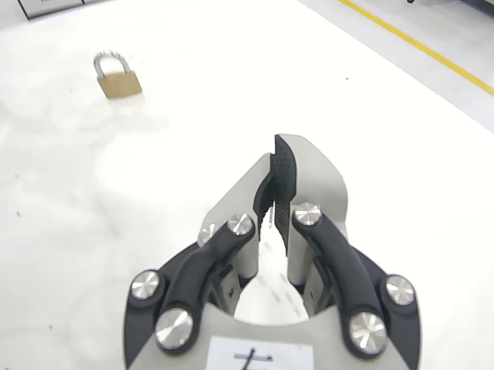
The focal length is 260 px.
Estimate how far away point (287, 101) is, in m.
0.354
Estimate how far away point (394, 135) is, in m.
0.330
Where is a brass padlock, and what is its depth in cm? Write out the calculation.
Pixel: (117, 85)
Endpoints: (97, 81), (129, 69)
Apparent size = sqrt((129 - 97)^2 + (81 - 69)^2) = 34 px
True size ≈ 4.3 cm
Depth = focal length * true size / apparent size = 260 * 4.3 / 34 = 32.9 cm
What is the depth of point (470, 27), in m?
2.174
